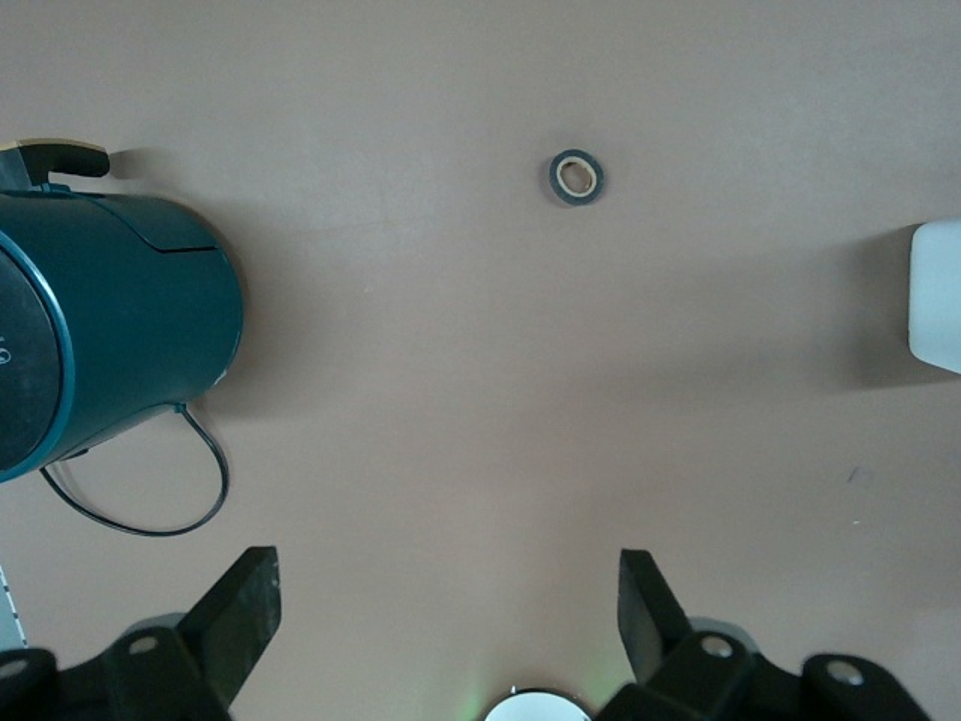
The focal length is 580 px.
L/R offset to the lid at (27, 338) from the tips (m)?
left 0.301 meters
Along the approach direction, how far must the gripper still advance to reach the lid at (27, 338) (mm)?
233 millimeters
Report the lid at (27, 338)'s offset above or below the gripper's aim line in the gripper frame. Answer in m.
up 0.061 meters
